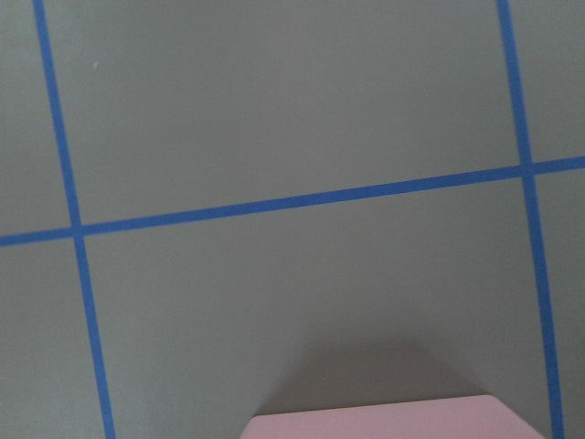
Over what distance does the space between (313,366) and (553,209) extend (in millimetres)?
245

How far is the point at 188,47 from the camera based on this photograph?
38.6 centimetres

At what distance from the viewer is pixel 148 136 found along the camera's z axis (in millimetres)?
392

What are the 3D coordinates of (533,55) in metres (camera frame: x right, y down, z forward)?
(0.200, -0.139, 0.352)

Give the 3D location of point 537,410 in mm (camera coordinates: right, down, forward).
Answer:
(209, 161, 361)

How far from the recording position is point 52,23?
0.400 m

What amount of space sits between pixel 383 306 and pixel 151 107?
27.7 centimetres

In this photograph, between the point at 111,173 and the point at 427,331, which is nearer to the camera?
the point at 427,331

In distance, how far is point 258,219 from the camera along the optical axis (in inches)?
15.10

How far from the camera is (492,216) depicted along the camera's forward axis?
360mm

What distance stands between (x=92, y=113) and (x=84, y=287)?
16.4 centimetres

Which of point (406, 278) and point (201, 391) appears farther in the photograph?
point (201, 391)

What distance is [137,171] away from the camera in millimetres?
395

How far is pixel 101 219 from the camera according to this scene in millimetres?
400

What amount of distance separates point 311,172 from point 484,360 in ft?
0.724

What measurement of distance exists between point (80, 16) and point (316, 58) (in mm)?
226

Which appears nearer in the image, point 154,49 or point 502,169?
point 502,169

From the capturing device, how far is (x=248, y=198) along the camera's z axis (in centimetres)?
38.4

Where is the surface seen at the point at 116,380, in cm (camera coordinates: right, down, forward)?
(-16.8, 15.1, 40.4)

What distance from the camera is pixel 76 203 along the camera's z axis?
402 millimetres
